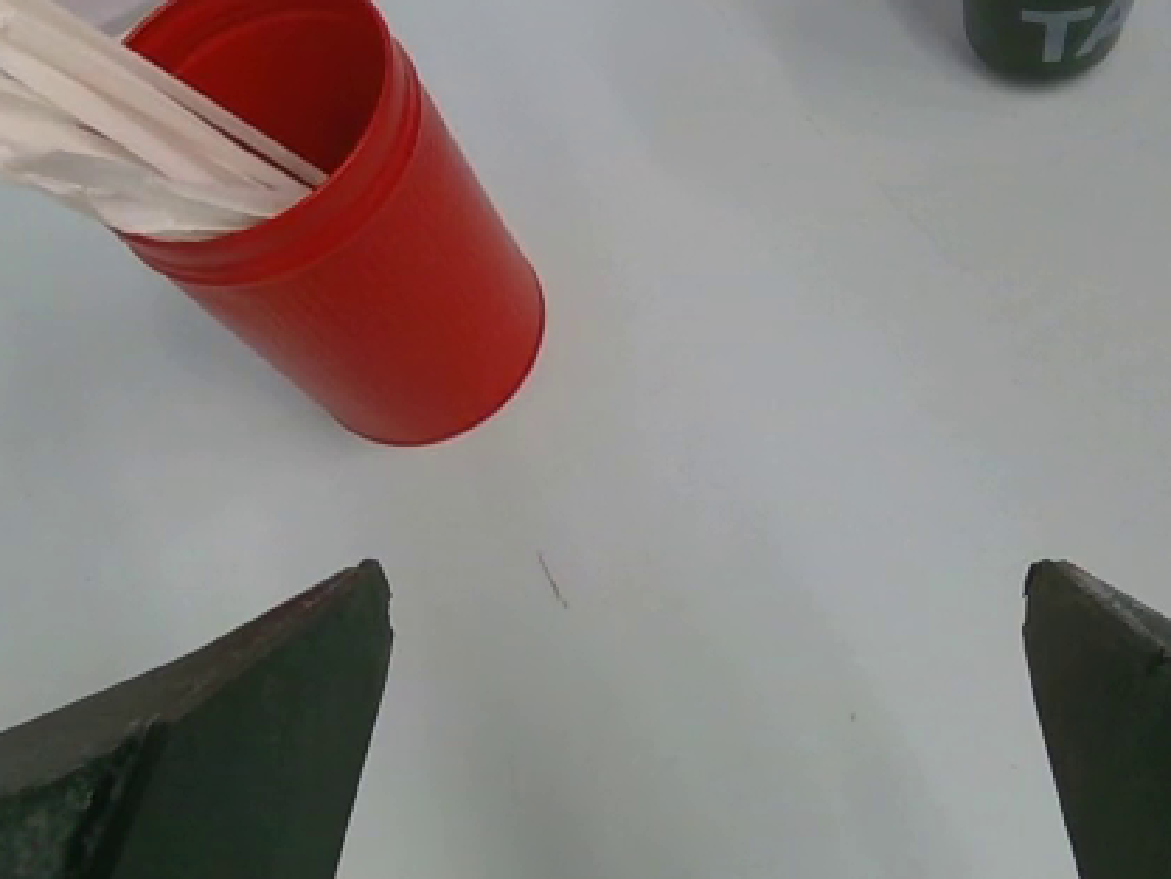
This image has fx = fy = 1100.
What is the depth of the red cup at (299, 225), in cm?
35.2
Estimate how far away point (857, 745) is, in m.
0.385
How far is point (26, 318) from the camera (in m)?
0.515
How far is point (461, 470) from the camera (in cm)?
45.0
